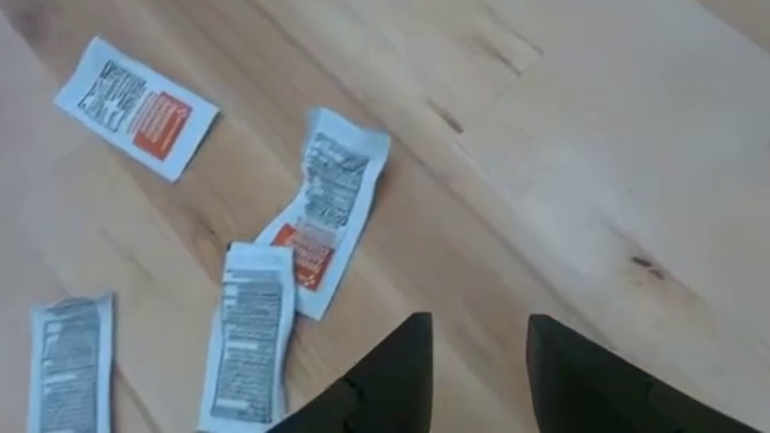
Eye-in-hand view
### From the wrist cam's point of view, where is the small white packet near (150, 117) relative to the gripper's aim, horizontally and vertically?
Adjust 0.115 metres to the left and 0.034 metres up.

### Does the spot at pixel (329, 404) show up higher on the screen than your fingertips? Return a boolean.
False.

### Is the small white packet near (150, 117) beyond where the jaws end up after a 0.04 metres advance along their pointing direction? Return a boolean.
true

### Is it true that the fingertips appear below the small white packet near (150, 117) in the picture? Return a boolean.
True.

